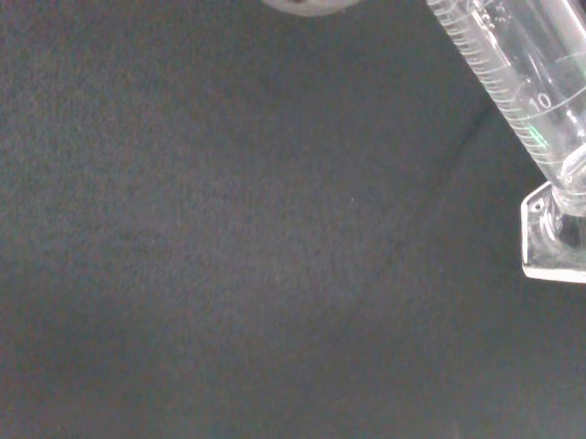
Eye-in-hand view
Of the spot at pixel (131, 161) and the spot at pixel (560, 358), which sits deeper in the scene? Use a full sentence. Between the spot at pixel (131, 161) and the spot at pixel (560, 358), the one lying at greater depth is the spot at pixel (560, 358).
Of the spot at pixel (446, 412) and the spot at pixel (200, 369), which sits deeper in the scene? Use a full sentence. Between the spot at pixel (446, 412) and the spot at pixel (200, 369), the one lying at greater depth is the spot at pixel (446, 412).
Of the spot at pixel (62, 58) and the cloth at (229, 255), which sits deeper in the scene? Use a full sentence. Between the spot at pixel (62, 58) and the cloth at (229, 255), the one lying at greater depth is the cloth at (229, 255).
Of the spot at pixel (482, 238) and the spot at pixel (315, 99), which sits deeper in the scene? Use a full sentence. Between the spot at pixel (482, 238) and the spot at pixel (315, 99), the one lying at greater depth is the spot at pixel (482, 238).
